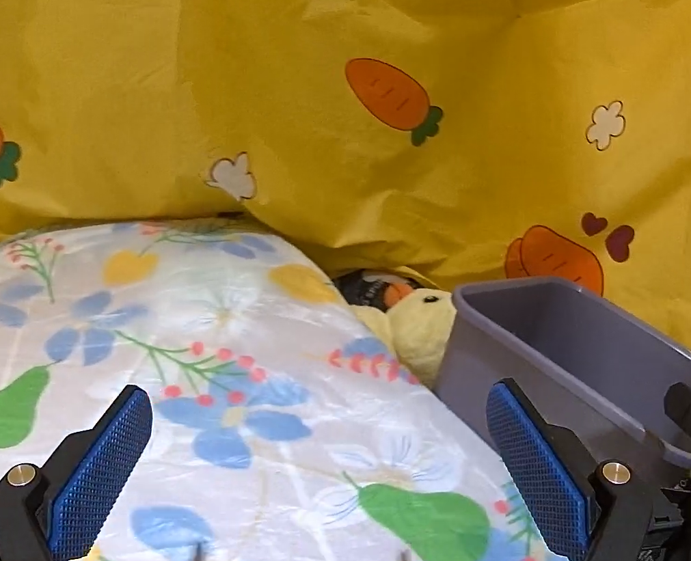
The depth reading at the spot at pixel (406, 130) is 56cm.
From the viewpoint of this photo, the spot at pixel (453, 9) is 47cm away.
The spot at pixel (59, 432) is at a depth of 21cm.
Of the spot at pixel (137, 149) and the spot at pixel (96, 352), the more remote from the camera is the spot at pixel (137, 149).
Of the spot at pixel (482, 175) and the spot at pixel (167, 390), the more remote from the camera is the spot at pixel (482, 175).
